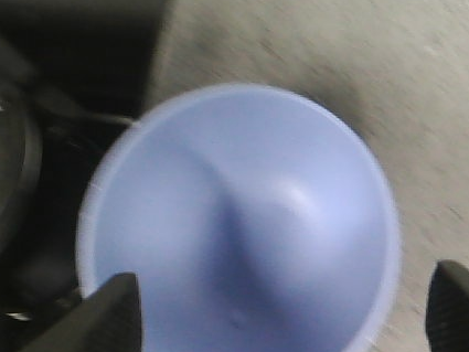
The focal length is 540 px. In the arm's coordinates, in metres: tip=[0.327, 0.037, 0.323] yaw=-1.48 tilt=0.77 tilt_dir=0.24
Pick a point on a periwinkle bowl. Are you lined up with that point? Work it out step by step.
Periwinkle bowl: at (240, 292)
Spot straight below the gripper: (333, 346)
Gap right in the picture ≈ -0.054 m
Gap up in the picture ≈ 0.033 m
Picture right, in the arm's axes = (cos(yaw), sin(yaw)) = (cos(-1.48), sin(-1.48)) = (0.091, -0.996)
Picture up, in the arm's axes = (-sin(yaw), cos(yaw)) = (0.996, 0.091)
Move = gap right · picture right + gap up · picture up = -0.054 · (0.091, -0.996) + 0.033 · (0.996, 0.091) = (0.028, 0.057) m
Goal = tip + move = (0.327, 0.037) + (0.028, 0.057) = (0.355, 0.094) m
Distance to move = √(0.028² + 0.057²) = 0.064 m
Lined up (within 0.02 m)? 0.064 ≥ 0.02, so no
